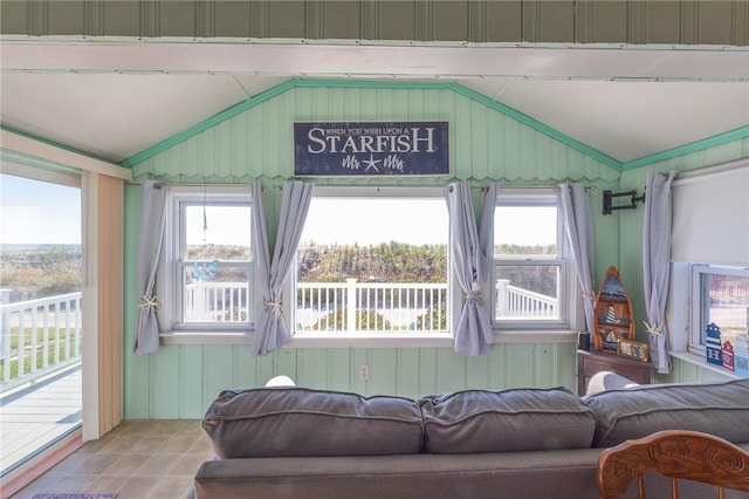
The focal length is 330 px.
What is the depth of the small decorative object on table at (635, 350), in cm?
253.3
